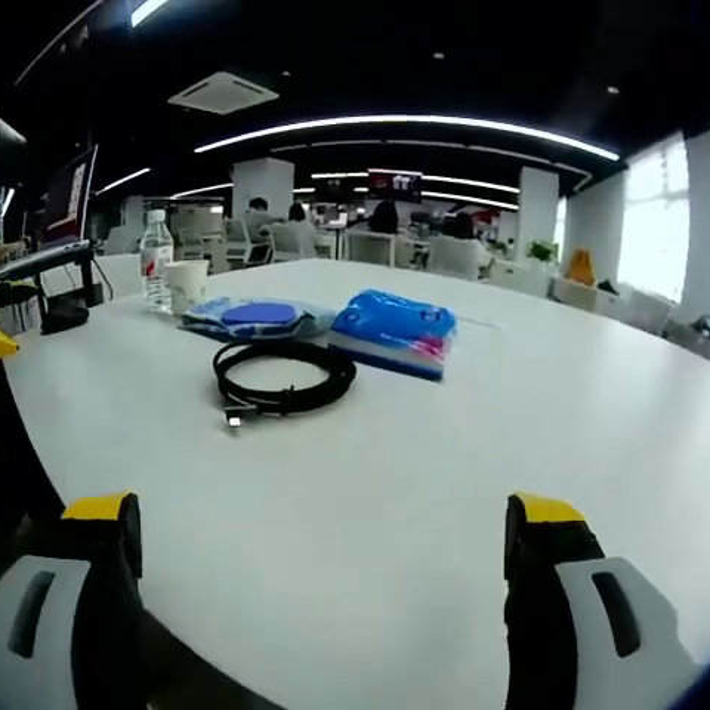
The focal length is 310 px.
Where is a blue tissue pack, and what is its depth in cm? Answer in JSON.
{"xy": [388, 332], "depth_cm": 32.0}
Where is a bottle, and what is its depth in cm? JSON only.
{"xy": [156, 243], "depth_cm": 45.7}
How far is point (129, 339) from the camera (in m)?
0.381
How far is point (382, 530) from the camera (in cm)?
14.2
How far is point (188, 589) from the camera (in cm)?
10.3
